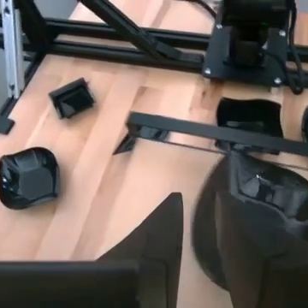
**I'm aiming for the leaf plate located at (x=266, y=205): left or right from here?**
right

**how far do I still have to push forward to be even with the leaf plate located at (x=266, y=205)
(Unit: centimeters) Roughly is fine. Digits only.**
6

